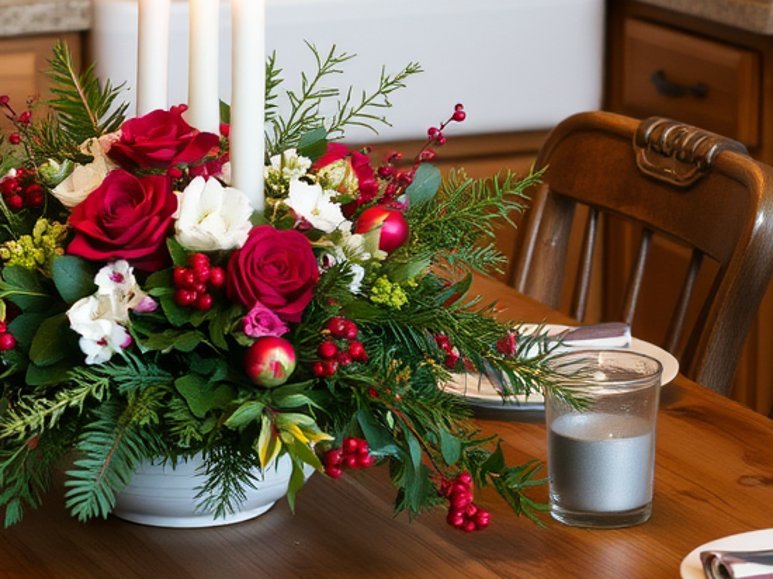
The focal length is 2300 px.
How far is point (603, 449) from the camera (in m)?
1.603
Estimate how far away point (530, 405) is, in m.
1.893
